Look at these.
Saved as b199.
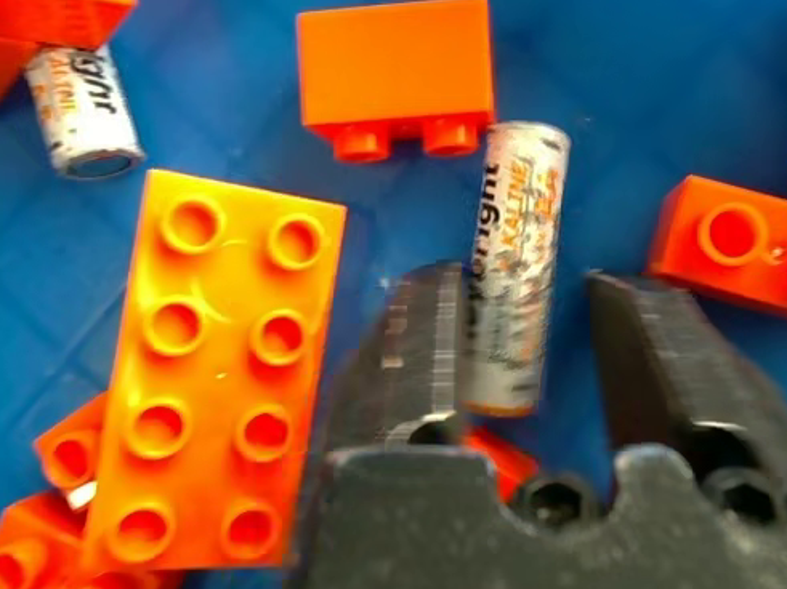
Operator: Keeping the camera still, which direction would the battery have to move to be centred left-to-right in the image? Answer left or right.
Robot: left
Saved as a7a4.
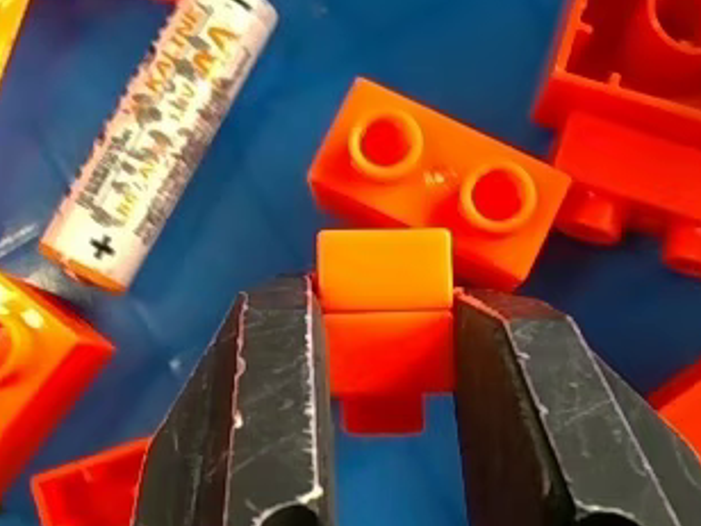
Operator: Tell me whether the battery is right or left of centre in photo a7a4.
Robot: left
